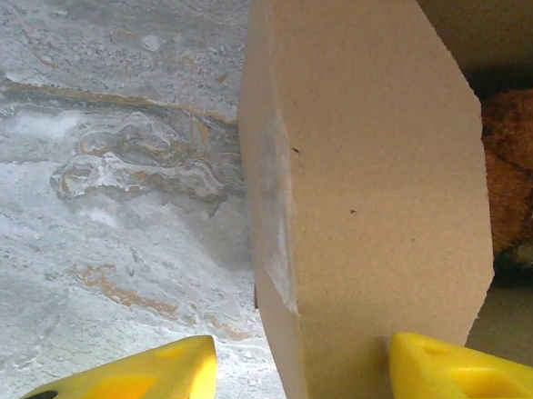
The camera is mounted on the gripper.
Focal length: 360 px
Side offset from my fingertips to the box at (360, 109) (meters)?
Close to 0.016 meters to the right.

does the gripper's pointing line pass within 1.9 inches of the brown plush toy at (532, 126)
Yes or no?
no

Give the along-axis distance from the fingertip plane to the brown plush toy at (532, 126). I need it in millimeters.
It's 101 millimeters.

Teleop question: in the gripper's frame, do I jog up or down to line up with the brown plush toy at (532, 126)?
Move the gripper up.

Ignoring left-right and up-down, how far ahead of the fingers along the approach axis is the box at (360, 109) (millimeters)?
The box at (360, 109) is 30 millimeters ahead.

